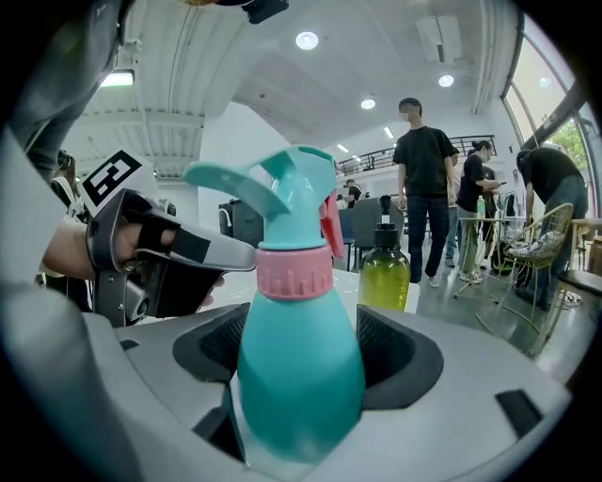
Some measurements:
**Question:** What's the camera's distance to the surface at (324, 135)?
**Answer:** 5.87 m

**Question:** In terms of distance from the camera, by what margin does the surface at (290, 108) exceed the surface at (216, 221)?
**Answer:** 2.78 m

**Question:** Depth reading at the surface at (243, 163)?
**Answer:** 2.34 m

